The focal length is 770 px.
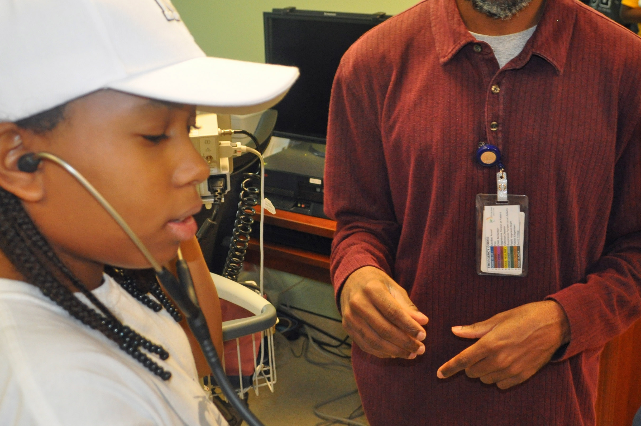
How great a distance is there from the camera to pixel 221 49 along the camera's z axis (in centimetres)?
349

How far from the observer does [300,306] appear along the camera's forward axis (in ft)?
11.8

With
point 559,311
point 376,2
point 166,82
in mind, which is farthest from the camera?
point 376,2

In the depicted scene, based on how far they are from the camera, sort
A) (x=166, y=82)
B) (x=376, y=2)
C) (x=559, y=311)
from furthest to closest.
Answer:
1. (x=376, y=2)
2. (x=559, y=311)
3. (x=166, y=82)

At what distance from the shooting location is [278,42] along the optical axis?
2.88 m

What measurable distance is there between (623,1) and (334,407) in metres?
1.75

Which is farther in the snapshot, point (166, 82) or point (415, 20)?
point (415, 20)

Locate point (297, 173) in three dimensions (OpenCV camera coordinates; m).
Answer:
(-0.08, -0.14, 2.76)

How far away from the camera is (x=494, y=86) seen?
1184 millimetres

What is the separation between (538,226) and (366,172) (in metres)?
0.32

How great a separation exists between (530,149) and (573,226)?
14cm

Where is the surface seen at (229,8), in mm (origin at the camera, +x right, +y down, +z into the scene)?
(-392, -894, 3384)

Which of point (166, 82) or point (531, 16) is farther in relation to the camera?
point (531, 16)

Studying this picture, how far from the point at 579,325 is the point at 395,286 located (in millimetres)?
281

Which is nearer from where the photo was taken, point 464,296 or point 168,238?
point 168,238

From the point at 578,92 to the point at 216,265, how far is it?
4.05 feet

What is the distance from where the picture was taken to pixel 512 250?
46.7 inches

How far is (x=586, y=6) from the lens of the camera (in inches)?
48.2

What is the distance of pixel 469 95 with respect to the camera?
120cm

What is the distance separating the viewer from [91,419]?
0.65 meters

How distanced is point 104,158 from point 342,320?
0.62 metres

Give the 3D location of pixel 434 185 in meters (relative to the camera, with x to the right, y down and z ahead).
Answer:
(0.18, -0.04, 1.23)

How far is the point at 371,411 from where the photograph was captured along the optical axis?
1.35m
